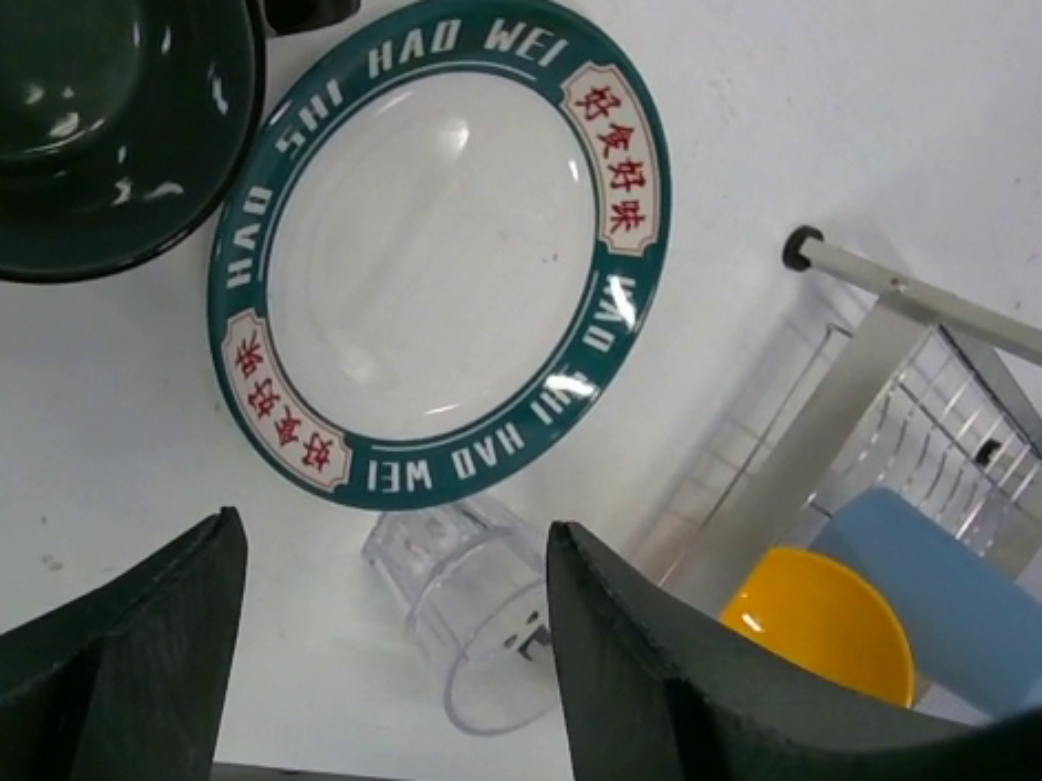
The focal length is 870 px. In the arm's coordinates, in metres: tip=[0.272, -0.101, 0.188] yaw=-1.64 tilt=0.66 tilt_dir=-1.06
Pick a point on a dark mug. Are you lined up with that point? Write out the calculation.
Dark mug: pixel (21, 76)
Spot straight below the gripper: (117, 244)
Gap right in the picture ≈ -0.019 m
Gap up in the picture ≈ 0.054 m
Picture right, in the arm's axes = (cos(yaw), sin(yaw)) = (cos(-1.64), sin(-1.64)) = (-0.069, -0.998)
Picture up, in the arm's axes = (-sin(yaw), cos(yaw)) = (0.998, -0.069)
Move = gap right * picture right + gap up * picture up = -0.019 * (-0.069, -0.998) + 0.054 * (0.998, -0.069) = (0.055, 0.015) m
Goal = tip + move = (0.272, -0.101) + (0.055, 0.015) = (0.327, -0.086) m
Distance to move = sqrt(0.055^2 + 0.015^2) = 0.057 m
Lined up (within 0.02 m)? 0.057 >= 0.02, so no
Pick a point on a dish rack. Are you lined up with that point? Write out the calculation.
Dish rack: pixel (857, 375)
Spot straight below the gripper: (117, 244)
Gap right in the picture ≈ 0.322 m
Gap up in the picture ≈ -0.101 m
Picture right, in the arm's axes = (cos(yaw), sin(yaw)) = (cos(-1.64), sin(-1.64)) = (-0.069, -0.998)
Picture up, in the arm's axes = (-sin(yaw), cos(yaw)) = (0.998, -0.069)
Move = gap right * picture right + gap up * picture up = 0.322 * (-0.069, -0.998) + (-0.101) * (0.998, -0.069) = (-0.123, -0.314) m
Goal = tip + move = (0.272, -0.101) + (-0.123, -0.314) = (0.149, -0.415) m
Distance to move = sqrt((-0.123)^2 + (-0.314)^2) = 0.337 m
Lined up (within 0.02 m)? 0.337 >= 0.02, so no
